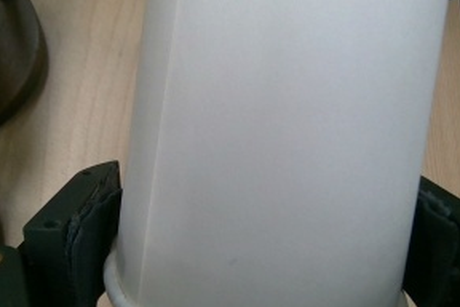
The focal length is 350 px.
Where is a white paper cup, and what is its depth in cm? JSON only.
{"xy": [286, 79], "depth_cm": 5.7}
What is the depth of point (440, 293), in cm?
7.0
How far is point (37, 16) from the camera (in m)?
0.176
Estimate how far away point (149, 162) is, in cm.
6.7
